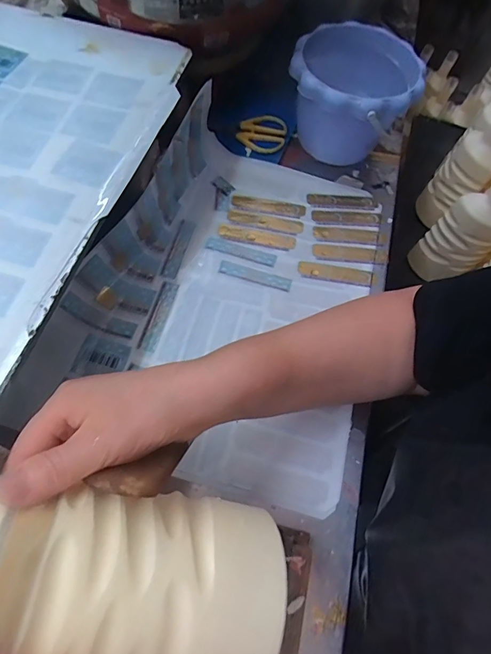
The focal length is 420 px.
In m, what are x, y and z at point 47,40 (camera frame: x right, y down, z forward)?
(-0.201, -0.290, 0.421)

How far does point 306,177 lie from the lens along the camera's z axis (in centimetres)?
53.8

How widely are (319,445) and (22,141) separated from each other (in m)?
0.379

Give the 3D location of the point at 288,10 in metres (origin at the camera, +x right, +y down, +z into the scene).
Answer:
(0.050, -0.367, 0.483)

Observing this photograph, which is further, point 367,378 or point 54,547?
point 367,378

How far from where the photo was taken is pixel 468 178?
28.95 inches

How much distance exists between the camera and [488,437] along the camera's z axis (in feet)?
0.788

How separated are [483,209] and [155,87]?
1.709ft

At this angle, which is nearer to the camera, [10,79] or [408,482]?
[408,482]

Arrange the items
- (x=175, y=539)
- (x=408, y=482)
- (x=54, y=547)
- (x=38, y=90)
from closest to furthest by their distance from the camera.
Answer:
(x=54, y=547), (x=175, y=539), (x=408, y=482), (x=38, y=90)

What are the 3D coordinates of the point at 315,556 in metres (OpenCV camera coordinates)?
(0.060, 0.198, 0.358)

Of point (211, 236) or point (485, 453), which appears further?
point (211, 236)

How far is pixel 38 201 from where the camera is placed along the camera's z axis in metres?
0.335

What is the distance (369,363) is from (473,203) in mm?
473

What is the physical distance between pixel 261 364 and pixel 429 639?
0.589 feet

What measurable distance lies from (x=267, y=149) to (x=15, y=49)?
0.289 metres

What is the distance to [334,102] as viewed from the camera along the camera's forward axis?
0.443m

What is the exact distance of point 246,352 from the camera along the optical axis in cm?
27.3

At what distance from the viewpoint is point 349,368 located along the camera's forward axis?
318mm

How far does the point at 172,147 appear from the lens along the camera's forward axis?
41.9 centimetres

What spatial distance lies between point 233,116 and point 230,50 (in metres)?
0.079

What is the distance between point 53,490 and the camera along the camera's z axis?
21.7cm

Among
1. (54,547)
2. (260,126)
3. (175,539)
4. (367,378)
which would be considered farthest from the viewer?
(260,126)
